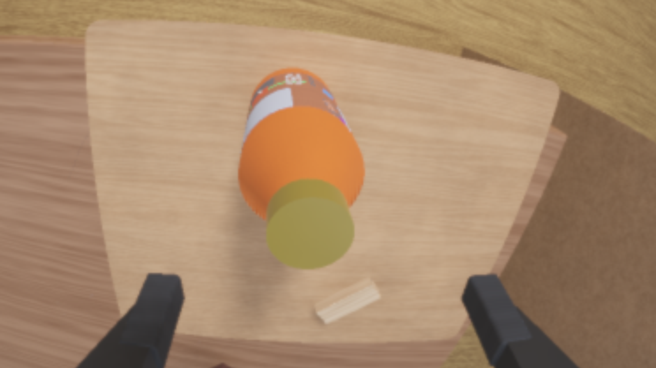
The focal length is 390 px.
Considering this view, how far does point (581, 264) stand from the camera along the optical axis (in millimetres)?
620

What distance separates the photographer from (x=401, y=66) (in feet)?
0.81

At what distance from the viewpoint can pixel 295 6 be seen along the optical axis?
40.96 inches

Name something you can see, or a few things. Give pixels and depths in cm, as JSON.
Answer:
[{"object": "block", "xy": [348, 300], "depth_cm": 32.6}, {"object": "bottle", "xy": [302, 168], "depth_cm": 14.0}]

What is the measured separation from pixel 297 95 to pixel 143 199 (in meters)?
0.16

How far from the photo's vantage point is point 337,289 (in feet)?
1.10

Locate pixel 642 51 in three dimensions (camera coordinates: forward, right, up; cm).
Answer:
(122.8, 134.9, 54.7)

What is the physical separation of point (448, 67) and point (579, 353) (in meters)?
0.63

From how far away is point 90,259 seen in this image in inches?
11.43

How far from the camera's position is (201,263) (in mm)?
304

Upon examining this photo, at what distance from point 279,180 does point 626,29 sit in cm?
172.0

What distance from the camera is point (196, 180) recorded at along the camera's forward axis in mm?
268

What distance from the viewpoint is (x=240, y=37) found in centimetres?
22.5

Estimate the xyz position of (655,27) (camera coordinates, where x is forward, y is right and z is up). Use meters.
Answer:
(1.179, 1.418, 0.655)
